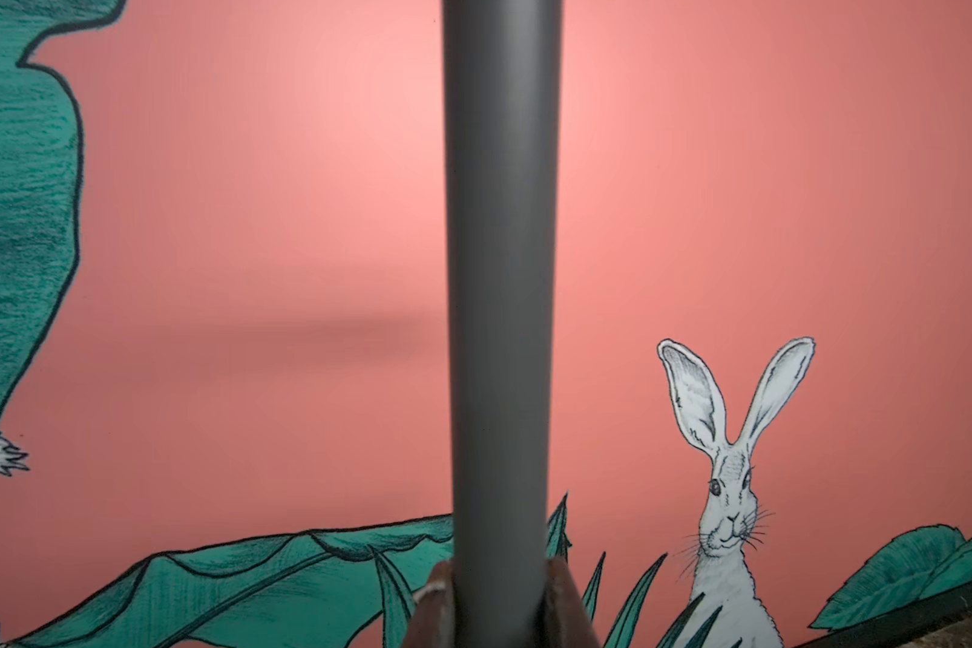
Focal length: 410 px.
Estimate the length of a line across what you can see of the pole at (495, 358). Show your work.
True span ≈ 1.5 cm
Edges: (450, 358), (550, 358)
Span in the image = 550 - 450 = 100 px
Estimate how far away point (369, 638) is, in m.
0.273
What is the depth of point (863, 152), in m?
0.334
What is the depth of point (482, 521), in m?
0.065
